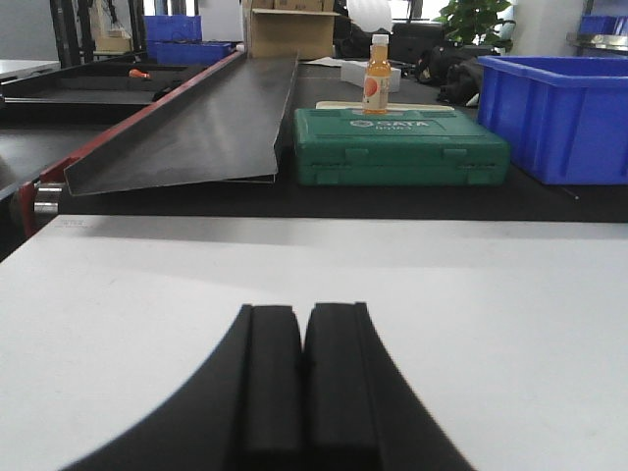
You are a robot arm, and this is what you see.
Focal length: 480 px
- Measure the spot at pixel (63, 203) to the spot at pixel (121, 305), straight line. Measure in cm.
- 32.1 centimeters
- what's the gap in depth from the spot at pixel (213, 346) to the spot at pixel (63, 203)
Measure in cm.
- 29.9 centimeters
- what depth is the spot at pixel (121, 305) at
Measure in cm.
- 52.7 centimeters
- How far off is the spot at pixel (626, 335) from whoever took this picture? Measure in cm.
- 49.8 centimeters
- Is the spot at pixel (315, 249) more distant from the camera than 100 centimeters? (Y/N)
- N
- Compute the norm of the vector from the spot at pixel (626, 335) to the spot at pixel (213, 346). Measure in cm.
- 41.8 centimeters
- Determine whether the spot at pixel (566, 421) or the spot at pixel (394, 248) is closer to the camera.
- the spot at pixel (566, 421)
